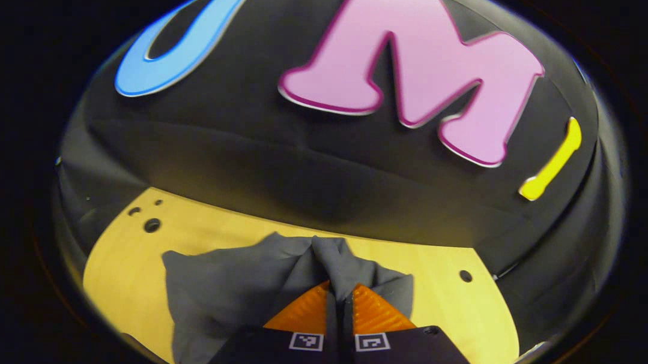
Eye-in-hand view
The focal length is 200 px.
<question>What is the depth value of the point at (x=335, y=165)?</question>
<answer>approximately 29.1 cm</answer>
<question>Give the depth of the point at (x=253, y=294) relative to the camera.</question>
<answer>approximately 25.0 cm</answer>
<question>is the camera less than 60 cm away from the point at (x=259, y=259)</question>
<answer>yes</answer>
